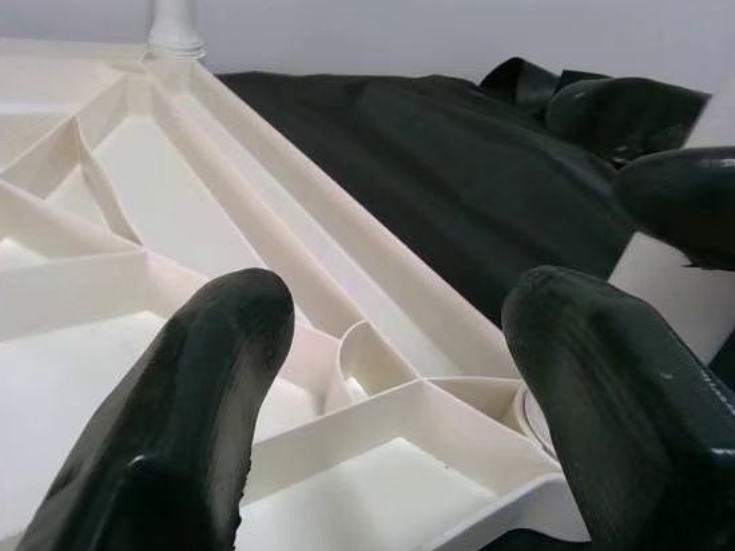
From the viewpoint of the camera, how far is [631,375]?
0.065 meters

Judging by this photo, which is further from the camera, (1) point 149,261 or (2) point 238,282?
(1) point 149,261

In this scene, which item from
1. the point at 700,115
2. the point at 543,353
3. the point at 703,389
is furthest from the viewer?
the point at 700,115

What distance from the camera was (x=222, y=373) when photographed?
0.068 metres

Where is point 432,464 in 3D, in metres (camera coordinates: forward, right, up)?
(0.178, 0.021, -0.062)

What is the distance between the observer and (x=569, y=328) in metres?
0.079

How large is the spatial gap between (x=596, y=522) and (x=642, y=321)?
2.6 centimetres

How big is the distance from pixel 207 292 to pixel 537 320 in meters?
0.054

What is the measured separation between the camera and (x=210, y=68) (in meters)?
0.516

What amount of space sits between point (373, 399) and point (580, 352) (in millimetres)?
102

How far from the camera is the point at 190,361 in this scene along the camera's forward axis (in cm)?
6.6

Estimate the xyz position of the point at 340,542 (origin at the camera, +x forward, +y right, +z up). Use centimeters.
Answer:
(14.8, -0.7, -7.2)

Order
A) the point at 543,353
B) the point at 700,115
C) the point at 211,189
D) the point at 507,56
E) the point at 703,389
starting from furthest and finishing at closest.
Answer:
the point at 507,56, the point at 211,189, the point at 700,115, the point at 543,353, the point at 703,389

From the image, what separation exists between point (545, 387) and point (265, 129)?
11.57 inches

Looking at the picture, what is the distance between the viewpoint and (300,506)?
0.509 ft

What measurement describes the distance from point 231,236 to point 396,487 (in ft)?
0.486

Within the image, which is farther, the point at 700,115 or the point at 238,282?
the point at 700,115

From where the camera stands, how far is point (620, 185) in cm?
14.4

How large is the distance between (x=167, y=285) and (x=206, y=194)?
4.20 inches

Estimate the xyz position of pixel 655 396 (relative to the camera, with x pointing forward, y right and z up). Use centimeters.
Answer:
(6.2, 3.2, -1.4)

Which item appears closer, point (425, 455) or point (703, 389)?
point (703, 389)

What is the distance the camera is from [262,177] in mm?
325

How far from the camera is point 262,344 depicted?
0.278 ft
